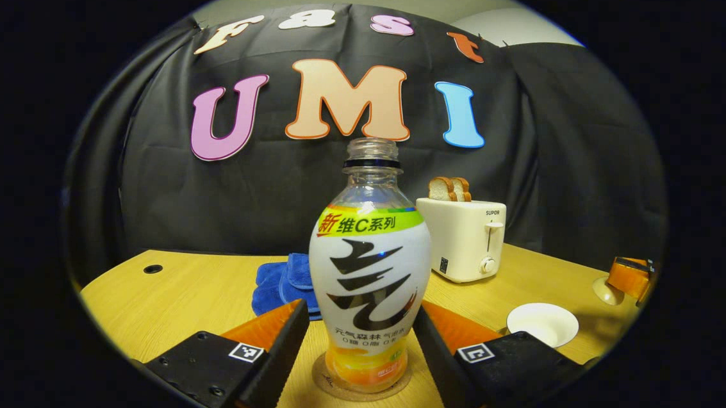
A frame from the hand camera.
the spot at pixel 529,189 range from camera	29 in
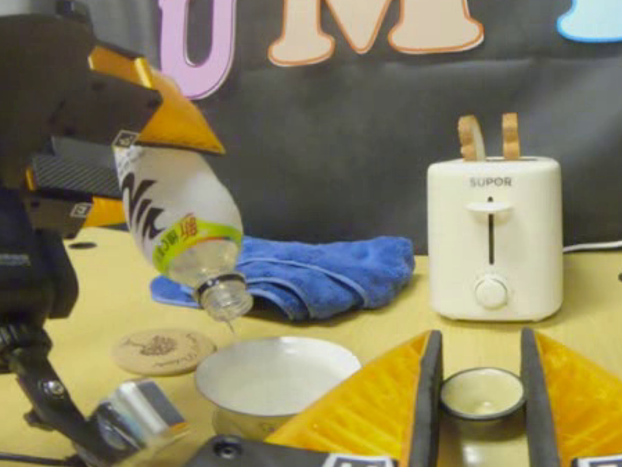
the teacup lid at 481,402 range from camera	5 in
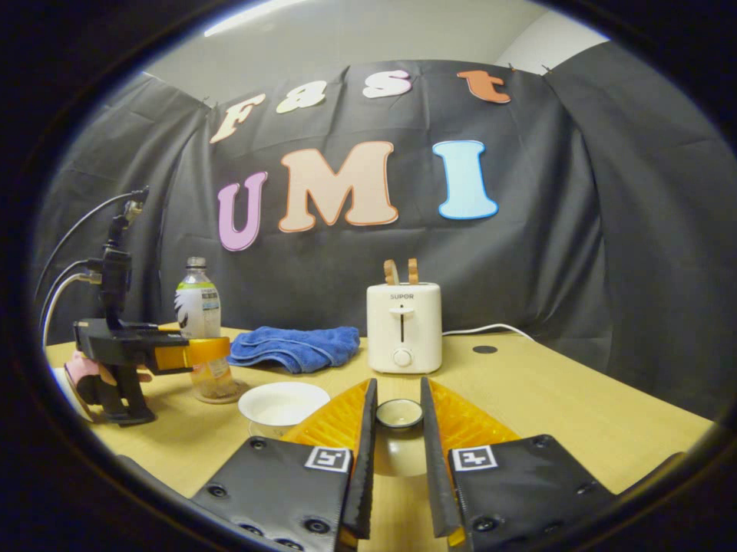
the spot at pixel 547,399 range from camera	9 in
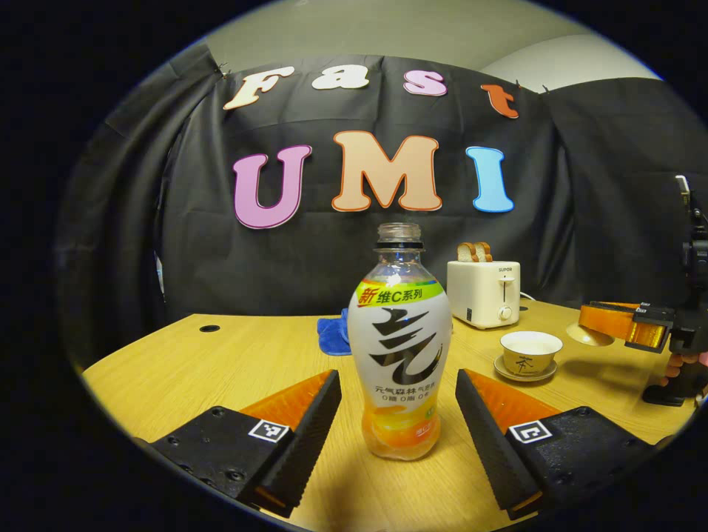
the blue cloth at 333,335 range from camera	20 in
